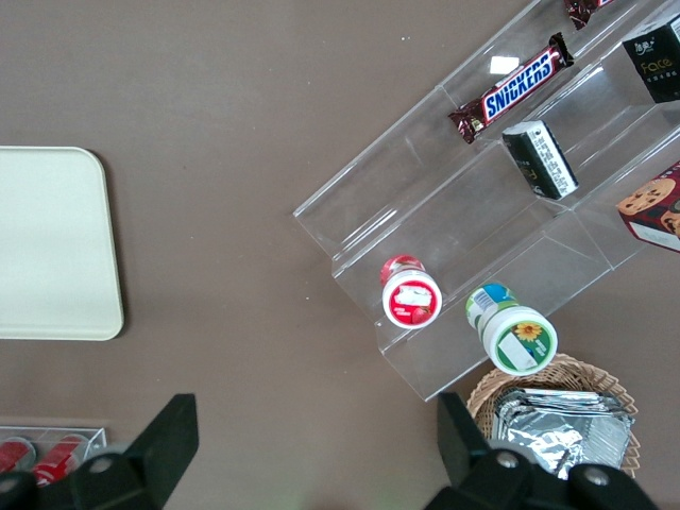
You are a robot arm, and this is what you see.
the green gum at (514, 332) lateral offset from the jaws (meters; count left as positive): -0.14
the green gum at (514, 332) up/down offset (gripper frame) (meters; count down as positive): 0.03
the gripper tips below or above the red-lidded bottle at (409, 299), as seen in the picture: below
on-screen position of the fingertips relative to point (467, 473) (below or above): above
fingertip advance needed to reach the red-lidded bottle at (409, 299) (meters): 0.23
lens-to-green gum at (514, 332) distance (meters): 0.32
